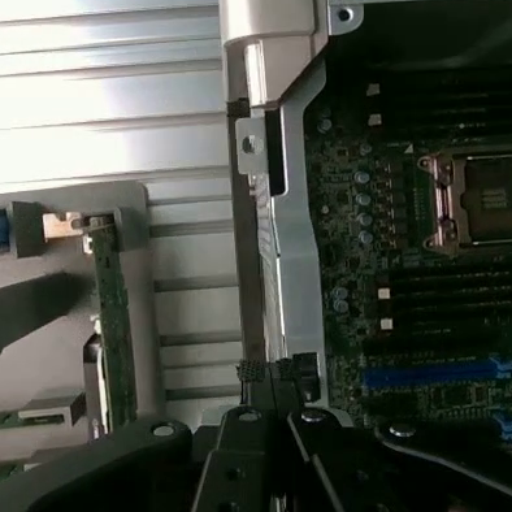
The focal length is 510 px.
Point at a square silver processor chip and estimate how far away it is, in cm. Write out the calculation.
Position in the image: (494, 191)
Edge pixels: (488, 145), (496, 246)
Size in pixels = sqrt((496 - 488)^2 + (246 - 145)^2) = 101 px
Physical size ≈ 7.0 cm
Distance = focal length * physical size / size in pixels = 510 * 7.0 / 101 = 35.3 cm
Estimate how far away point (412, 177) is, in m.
0.352
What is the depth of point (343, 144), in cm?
35.2
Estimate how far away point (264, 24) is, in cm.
20.5
